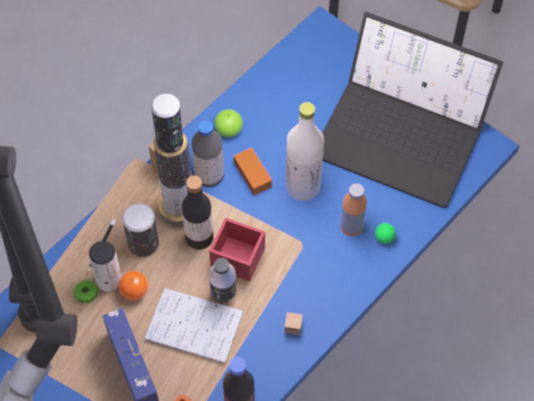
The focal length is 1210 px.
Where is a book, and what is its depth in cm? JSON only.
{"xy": [194, 326], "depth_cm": 246.3}
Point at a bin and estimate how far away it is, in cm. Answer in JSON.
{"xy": [239, 247], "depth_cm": 255.9}
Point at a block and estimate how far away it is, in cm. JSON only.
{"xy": [253, 171], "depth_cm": 261.7}
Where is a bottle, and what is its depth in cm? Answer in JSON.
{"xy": [239, 382], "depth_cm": 222.1}
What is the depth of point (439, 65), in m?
2.626
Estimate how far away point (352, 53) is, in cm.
281.1
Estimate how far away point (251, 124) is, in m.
2.715
